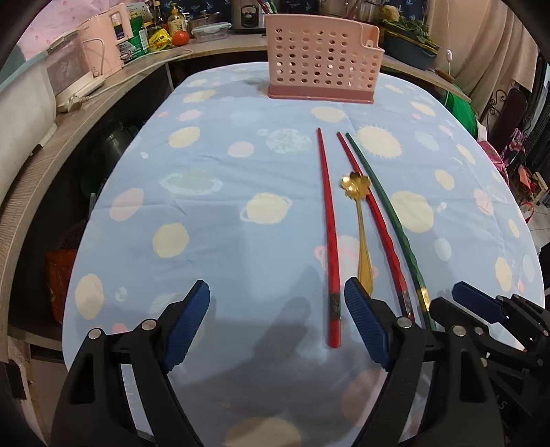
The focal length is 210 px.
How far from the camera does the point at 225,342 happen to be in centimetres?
12.5

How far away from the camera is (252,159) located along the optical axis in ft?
0.709

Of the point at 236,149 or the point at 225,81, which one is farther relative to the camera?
the point at 225,81

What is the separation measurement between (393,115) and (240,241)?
0.315m

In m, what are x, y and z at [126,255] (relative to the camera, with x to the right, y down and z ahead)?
(-0.137, 0.030, 0.157)

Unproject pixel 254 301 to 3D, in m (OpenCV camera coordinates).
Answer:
(-0.015, 0.055, 0.141)

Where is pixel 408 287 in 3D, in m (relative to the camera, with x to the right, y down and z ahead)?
(0.107, 0.052, 0.140)

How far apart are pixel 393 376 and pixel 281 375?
0.302ft

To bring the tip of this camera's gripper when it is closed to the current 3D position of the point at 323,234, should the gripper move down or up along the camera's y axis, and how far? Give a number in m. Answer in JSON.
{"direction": "up", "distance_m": 0.025}

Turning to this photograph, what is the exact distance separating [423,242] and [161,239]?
23.8 cm

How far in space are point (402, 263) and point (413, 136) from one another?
212 millimetres

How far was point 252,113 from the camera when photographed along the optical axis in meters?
0.269

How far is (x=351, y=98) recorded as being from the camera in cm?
29.2

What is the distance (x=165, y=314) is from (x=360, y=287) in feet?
0.312

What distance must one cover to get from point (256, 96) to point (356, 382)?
383 mm

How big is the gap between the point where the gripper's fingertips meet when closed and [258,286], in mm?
23

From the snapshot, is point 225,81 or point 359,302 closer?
point 359,302

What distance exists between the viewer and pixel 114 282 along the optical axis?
0.470 feet

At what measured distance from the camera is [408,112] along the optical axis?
293 mm

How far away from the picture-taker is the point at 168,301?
0.455 feet

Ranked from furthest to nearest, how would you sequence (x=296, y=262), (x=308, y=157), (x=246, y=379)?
(x=308, y=157) → (x=296, y=262) → (x=246, y=379)

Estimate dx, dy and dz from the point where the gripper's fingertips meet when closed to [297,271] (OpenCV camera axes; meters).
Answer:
(0.016, 0.001, 0.022)

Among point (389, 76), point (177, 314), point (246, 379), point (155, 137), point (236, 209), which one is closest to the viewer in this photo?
point (177, 314)

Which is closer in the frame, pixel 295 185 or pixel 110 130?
pixel 295 185

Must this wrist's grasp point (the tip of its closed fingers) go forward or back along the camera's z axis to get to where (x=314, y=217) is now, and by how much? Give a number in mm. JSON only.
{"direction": "forward", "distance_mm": 47}

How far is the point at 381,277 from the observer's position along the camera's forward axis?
147 millimetres

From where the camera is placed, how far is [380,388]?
0.332ft
